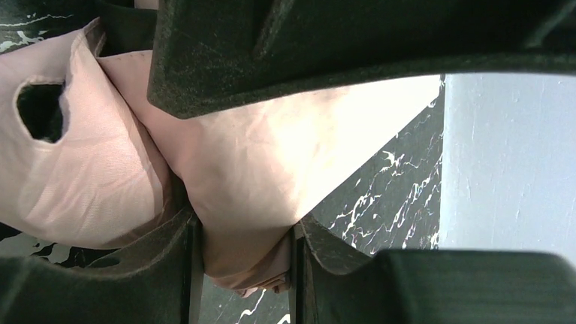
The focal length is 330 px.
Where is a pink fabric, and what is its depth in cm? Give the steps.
Pixel: (73, 189)
Edges: (13, 52), (79, 246)
Size in the image = sqrt((79 - 13)**2 + (246 - 52)**2) = 205 px
Physical size ~ 5.6 cm
Depth = focal length * physical size / size in the image = 330 * 5.6 / 205 = 9.0 cm
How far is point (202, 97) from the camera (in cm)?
7.9
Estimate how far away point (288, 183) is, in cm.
10.4
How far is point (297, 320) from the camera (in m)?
0.096
